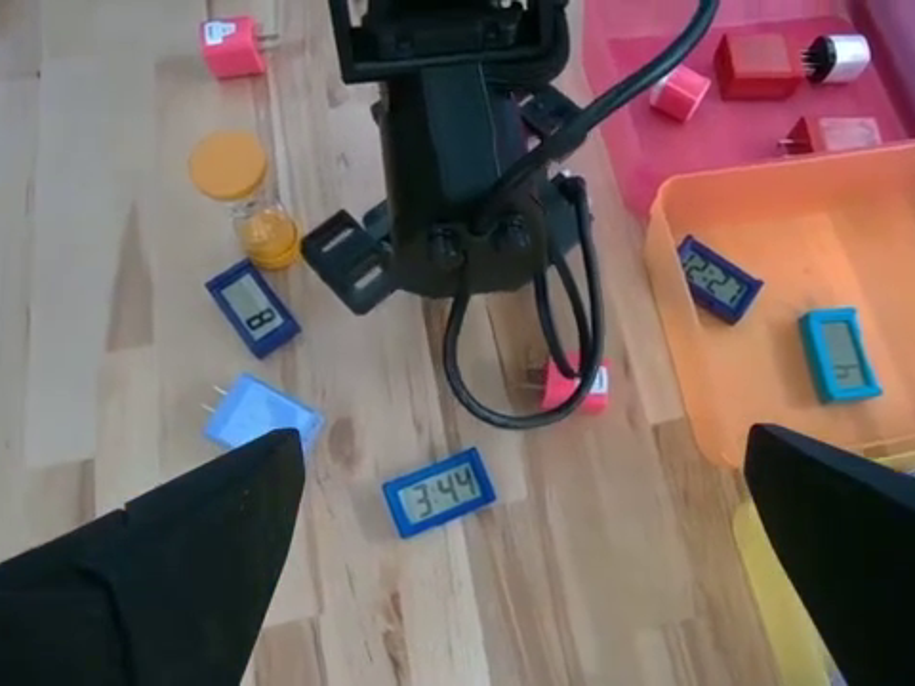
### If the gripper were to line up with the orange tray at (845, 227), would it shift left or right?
Right

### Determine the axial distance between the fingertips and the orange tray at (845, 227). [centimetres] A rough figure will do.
36 centimetres

